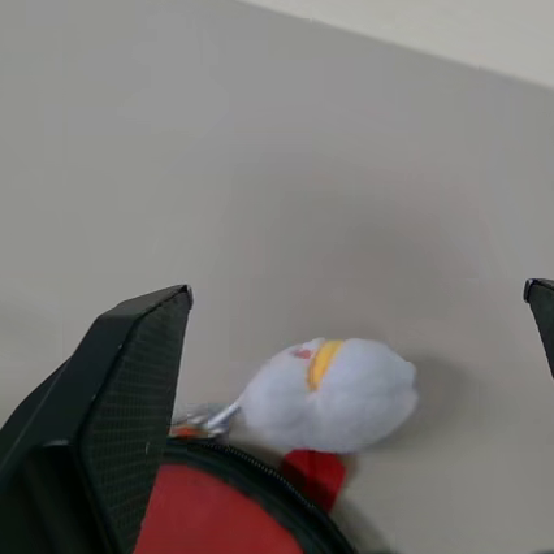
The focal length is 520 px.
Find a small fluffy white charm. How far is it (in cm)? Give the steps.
Position in the image: (328, 394)
Opposite edges: (244, 392), (416, 398)
Size in pixels = sqrt((416 - 244)^2 + (398 - 392)^2) = 172 px
Actual size: about 7.5 cm
Depth = focal length * actual size / size in pixels = 520 * 7.5 / 172 = 22.7 cm
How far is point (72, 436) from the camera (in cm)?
5.9
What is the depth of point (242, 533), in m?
0.208
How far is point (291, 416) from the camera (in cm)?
21.4
